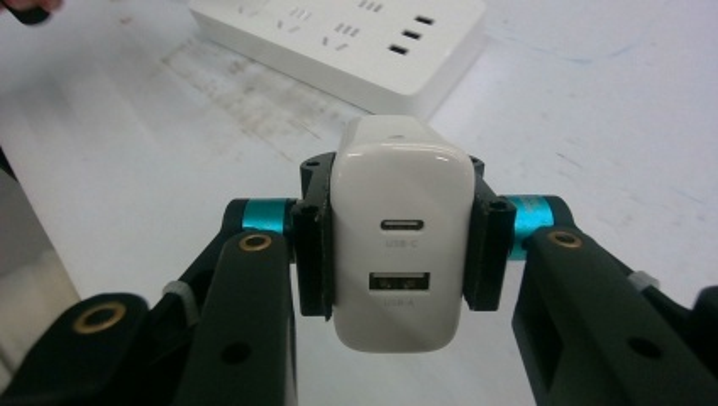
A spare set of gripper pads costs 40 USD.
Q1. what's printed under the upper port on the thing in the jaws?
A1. It's marked USB-C in faint grey letters.

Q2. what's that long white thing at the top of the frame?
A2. a power strip

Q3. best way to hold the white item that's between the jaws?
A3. by its sides, gently but firmly

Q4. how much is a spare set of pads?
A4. A spare set of pads costs 40 USD.

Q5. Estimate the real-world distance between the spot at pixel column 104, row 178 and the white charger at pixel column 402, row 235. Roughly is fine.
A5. 25 centimetres.

